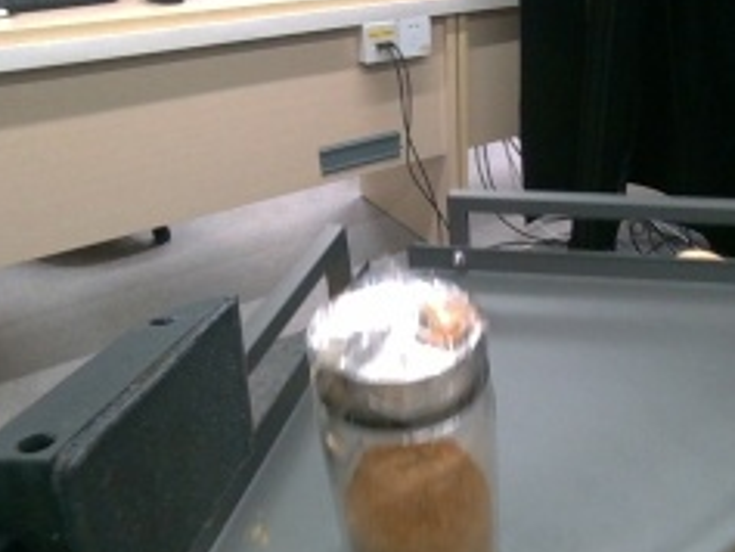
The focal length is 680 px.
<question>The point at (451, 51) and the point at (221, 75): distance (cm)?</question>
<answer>57.3 cm</answer>
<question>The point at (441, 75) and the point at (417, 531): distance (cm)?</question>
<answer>164.1 cm</answer>
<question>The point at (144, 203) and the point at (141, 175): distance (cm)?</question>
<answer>6.2 cm</answer>
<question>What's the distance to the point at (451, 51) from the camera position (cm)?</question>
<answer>170.4 cm</answer>
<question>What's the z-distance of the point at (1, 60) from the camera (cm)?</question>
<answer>126.7 cm</answer>
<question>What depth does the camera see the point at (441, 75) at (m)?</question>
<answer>1.770 m</answer>
